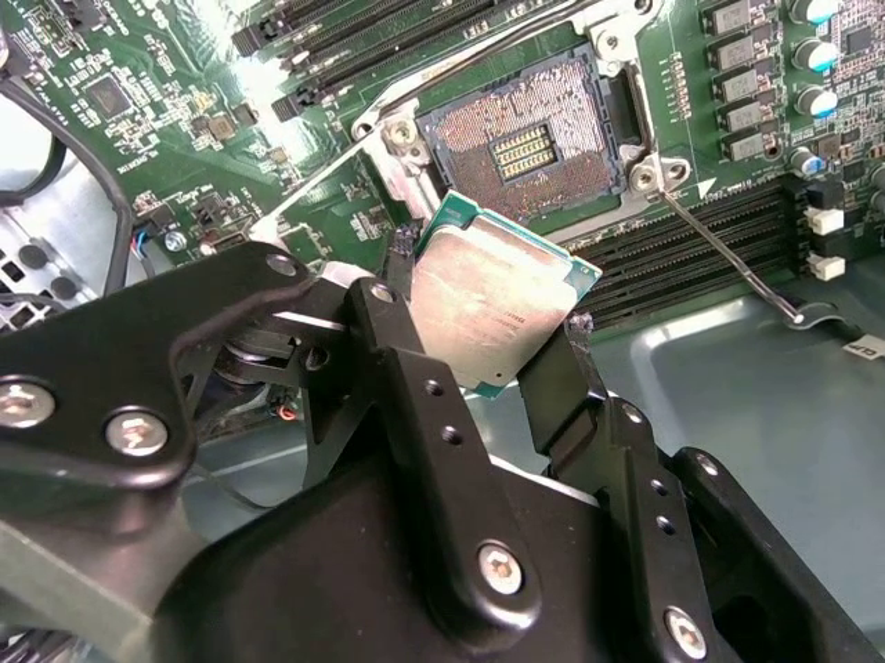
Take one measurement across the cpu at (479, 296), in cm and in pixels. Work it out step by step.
Real span ~ 4.2 cm
Edges: (415, 258), (548, 338)
Apparent span = sqrt((548 - 415)**2 + (338 - 258)**2) = 155 px
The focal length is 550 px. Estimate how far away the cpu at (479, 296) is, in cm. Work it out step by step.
Distance = focal length * real span / apparent span = 550 * 4.2 / 155 = 14.9 cm
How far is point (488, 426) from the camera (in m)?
0.228
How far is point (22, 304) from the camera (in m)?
0.221
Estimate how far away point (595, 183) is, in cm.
19.2
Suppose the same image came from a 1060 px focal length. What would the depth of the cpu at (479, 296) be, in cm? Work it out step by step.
Distance = focal length * real span / apparent span = 1060 * 4.2 / 155 = 28.7 cm
